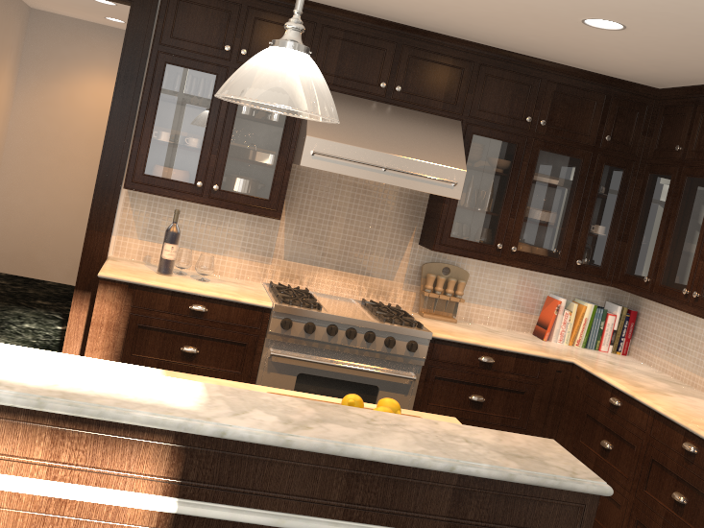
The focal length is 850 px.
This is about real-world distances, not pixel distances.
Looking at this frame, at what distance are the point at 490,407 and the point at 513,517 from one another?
2.95 metres

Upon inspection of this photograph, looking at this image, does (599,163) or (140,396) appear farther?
(599,163)

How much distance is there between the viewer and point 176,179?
474 cm

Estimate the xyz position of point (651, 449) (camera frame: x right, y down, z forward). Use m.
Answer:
(1.44, 0.89, 4.18)

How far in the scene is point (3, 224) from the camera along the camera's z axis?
8.20m

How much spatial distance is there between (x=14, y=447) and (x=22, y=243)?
22.8 ft

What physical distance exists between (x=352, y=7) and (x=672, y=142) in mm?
2044

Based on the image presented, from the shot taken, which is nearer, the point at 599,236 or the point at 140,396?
the point at 140,396

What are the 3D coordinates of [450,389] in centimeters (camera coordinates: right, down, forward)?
(57, 72, 493)

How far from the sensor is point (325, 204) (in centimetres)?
522

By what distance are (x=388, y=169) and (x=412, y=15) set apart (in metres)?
0.84

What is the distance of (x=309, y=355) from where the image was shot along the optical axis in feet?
15.4

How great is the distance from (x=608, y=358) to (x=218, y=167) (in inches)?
104

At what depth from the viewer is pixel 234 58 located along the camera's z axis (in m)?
4.69

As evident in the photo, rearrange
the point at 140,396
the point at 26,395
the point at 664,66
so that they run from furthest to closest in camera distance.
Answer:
the point at 664,66 > the point at 140,396 > the point at 26,395

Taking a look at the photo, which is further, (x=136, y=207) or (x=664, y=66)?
(x=136, y=207)

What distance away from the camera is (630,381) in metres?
4.66

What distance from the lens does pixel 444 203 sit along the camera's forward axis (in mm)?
5066

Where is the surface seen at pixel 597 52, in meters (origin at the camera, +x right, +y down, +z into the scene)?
(1.30, -1.12, 4.49)

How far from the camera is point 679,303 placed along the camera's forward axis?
4678 millimetres

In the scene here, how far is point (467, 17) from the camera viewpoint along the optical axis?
4.30 m

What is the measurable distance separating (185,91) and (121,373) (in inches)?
114

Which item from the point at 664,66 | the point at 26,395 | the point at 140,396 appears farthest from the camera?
the point at 664,66
